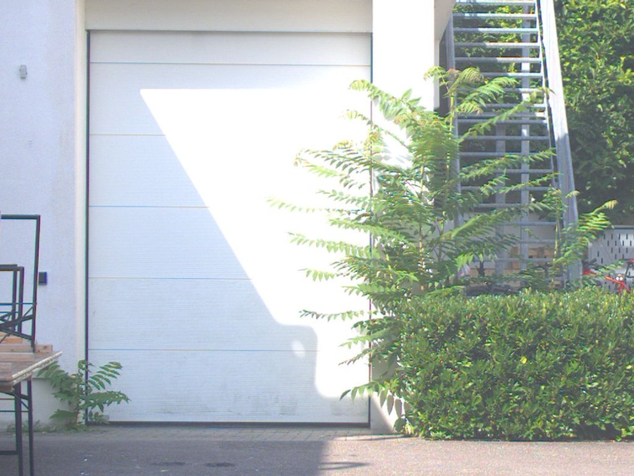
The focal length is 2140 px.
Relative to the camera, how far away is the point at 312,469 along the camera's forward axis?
13.7 metres

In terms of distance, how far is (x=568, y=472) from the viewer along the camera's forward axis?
542 inches

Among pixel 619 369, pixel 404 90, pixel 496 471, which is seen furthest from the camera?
pixel 404 90

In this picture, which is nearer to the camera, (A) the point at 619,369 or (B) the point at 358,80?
(A) the point at 619,369

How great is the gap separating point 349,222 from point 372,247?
30cm

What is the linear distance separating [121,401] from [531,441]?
145 inches

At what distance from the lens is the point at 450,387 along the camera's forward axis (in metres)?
15.7

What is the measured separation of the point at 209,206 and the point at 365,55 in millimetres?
1857

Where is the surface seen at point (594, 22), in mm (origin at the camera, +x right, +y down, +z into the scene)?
(3768, -2911, 28963)

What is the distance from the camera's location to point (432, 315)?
51.8 ft

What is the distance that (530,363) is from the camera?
15.5 metres

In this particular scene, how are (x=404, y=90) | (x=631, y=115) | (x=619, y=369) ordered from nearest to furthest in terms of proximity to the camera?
1. (x=619, y=369)
2. (x=404, y=90)
3. (x=631, y=115)

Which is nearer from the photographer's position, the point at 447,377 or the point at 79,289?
the point at 447,377

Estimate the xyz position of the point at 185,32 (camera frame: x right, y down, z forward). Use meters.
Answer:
(-1.12, -1.74, 18.39)

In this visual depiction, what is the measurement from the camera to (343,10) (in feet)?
60.0

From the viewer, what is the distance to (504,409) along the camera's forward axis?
51.1 feet

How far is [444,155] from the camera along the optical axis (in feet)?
55.1

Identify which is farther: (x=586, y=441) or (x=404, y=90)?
(x=404, y=90)

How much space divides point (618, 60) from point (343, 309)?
34.8 feet

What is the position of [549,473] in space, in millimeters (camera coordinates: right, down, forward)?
(1503, 1514, 13729)

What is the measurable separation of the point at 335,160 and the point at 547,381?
3.62m

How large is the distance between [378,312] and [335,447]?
3.38m

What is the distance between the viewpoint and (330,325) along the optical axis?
18396 mm
